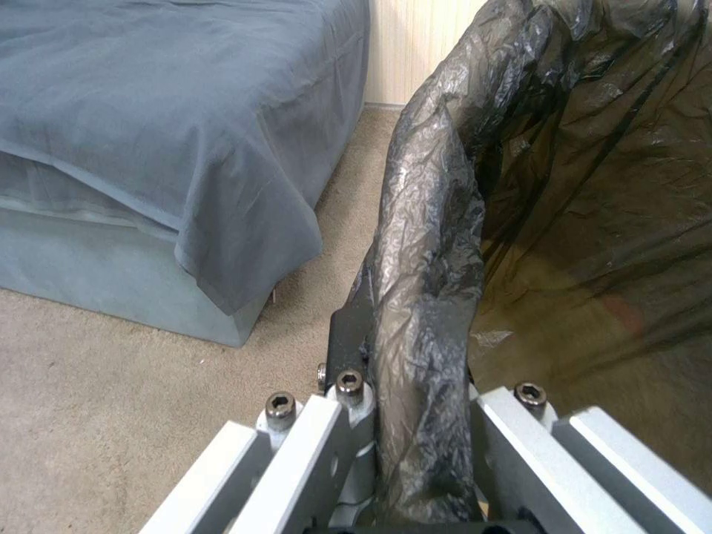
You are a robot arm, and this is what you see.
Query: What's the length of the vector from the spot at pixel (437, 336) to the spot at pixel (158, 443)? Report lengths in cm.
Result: They're about 48.1 cm apart.
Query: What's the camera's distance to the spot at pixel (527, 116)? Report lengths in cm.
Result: 15.2 cm.
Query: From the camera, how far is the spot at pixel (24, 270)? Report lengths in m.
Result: 0.598 m, roughly.
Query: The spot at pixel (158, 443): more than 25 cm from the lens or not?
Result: yes
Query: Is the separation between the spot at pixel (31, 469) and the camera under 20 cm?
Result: no
